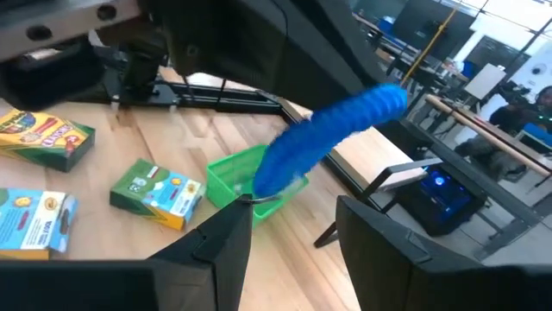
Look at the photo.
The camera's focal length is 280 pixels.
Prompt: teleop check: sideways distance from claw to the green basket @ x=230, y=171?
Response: Left 8.3 centimetres

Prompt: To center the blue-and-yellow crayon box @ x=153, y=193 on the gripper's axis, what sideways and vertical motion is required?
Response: Left 16.8 centimetres / down 11.6 centimetres

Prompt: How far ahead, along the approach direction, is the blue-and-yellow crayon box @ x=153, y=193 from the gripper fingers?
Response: 22.8 centimetres

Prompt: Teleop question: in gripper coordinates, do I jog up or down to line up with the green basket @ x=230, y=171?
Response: Down

